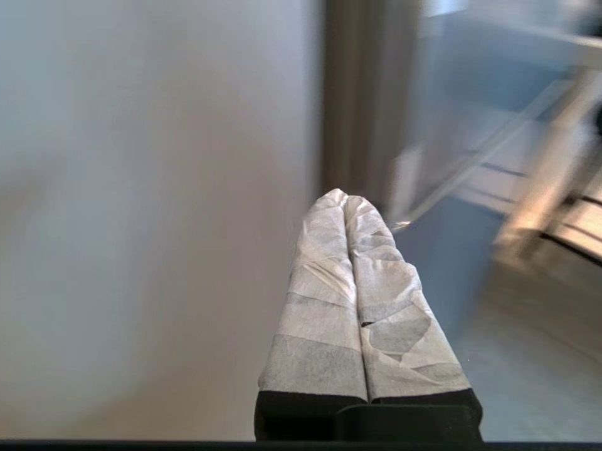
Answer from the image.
What's the camera depth reading for the spot at pixel 410,163? In m, please. Leave out the unit.
Answer: 0.43
Estimate the true distance between the spot at pixel 242,45 and the spot at pixel 596,290. In m, please. Leave out the unit.
Answer: 1.49
i need the depth for the spot at pixel 242,45
In m, please. Leave out the unit.
Answer: 0.27
Distance from camera to the spot at pixel 527,259: does it exceed 4 meters? Return a boolean.
Answer: False
What's farther from the viewpoint: the spot at pixel 595,385 or the spot at pixel 517,251?
Answer: spot at pixel 517,251
